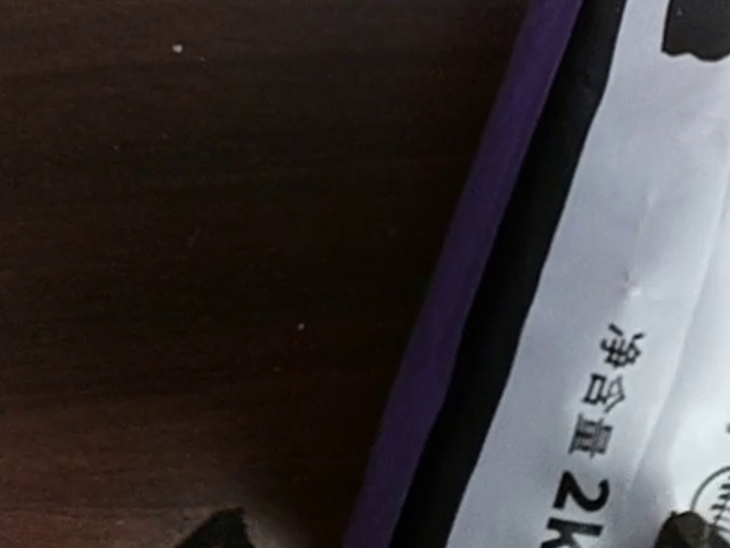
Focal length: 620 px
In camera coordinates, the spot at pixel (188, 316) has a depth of 0.169 metres.
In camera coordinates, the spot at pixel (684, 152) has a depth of 0.097 metres.
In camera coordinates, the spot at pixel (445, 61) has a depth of 0.198 metres.
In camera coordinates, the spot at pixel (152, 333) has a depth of 0.166 metres.
